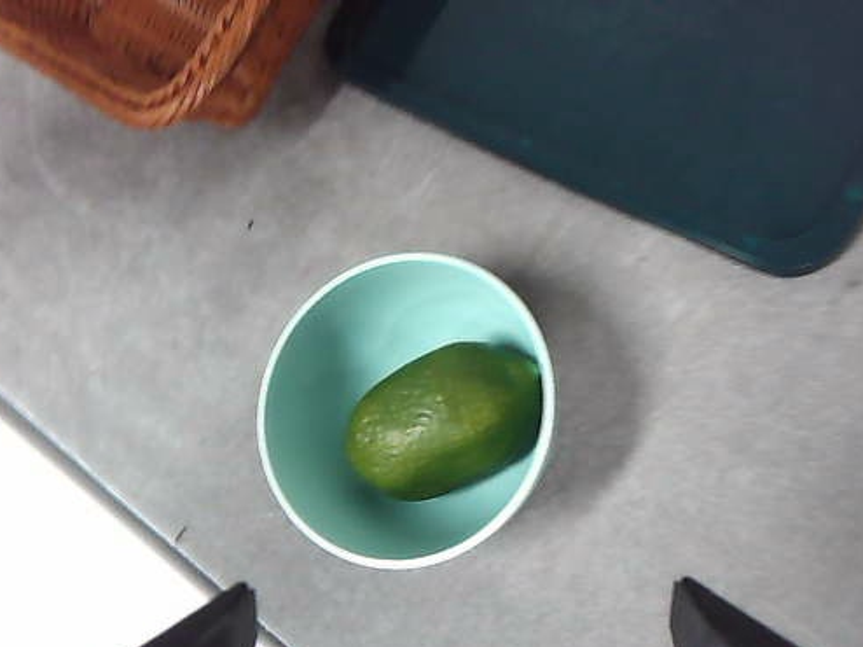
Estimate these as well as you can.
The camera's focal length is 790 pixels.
Query: the bowl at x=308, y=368 or the avocado closer to fingers
Result: The avocado
